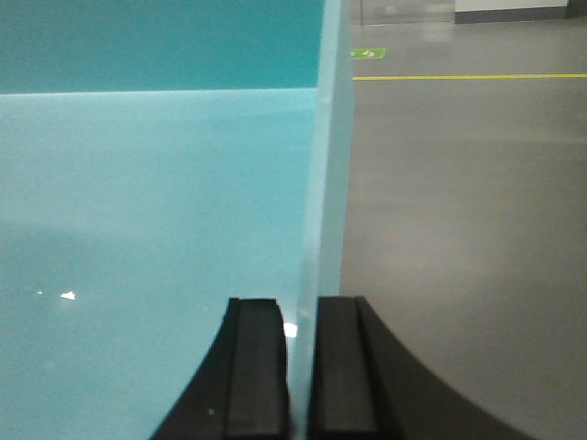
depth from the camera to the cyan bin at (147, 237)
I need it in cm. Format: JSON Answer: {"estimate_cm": 22}
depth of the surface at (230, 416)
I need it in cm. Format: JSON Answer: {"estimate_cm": 7}
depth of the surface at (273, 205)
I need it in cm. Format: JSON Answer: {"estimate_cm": 21}
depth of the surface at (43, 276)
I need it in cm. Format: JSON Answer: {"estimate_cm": 22}
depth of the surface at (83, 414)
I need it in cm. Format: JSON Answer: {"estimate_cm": 19}
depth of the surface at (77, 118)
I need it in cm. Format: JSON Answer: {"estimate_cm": 25}
